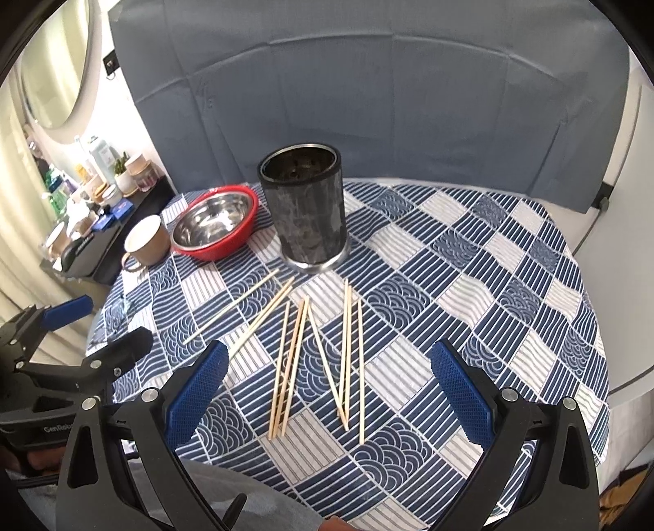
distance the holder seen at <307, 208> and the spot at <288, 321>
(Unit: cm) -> 15
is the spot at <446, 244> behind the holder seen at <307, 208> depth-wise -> yes
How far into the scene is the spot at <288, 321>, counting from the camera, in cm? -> 34
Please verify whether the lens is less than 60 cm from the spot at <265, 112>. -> yes
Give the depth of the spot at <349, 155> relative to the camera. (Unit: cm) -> 47
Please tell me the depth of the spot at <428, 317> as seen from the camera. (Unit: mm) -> 320
